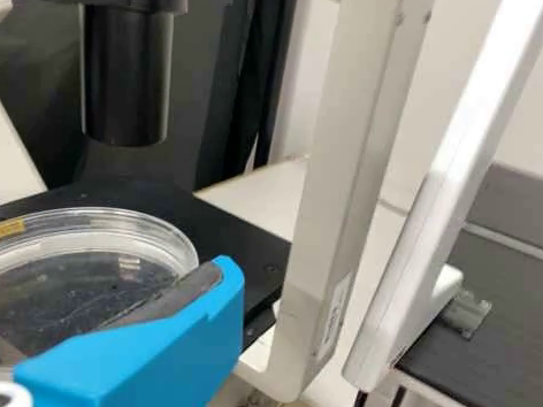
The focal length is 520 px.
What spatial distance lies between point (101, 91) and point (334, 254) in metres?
0.146

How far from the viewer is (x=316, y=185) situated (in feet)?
0.747

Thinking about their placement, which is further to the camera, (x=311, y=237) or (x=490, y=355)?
(x=490, y=355)

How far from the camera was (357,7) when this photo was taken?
197 mm

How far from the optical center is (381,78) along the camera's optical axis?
200 mm

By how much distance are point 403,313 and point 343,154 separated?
0.105 meters

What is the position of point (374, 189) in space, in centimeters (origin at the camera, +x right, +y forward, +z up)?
(4.9, 24.7, 0.7)

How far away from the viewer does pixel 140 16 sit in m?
0.258

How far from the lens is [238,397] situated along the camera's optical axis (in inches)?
12.14

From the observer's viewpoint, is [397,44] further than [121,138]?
No

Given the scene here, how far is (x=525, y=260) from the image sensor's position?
0.486 meters

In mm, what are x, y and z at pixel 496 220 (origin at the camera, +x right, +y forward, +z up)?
(246, 564, -18)

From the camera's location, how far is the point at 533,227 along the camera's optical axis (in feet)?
1.856

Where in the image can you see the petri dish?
(54,286)

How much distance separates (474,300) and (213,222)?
0.212m

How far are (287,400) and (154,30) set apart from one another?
20.3 centimetres

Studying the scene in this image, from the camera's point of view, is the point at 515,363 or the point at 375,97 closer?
the point at 375,97

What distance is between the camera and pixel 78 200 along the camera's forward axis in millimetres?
378
